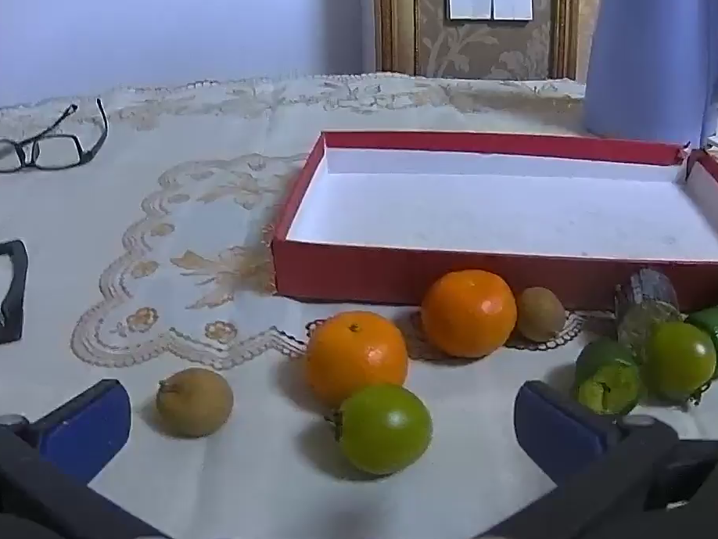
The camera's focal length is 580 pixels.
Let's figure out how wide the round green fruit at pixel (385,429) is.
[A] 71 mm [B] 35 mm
B

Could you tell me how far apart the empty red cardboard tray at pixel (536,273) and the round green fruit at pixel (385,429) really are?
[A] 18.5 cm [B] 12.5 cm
B

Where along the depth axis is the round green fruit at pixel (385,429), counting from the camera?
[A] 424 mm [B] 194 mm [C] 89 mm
B

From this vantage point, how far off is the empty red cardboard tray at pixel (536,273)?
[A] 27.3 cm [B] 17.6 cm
A

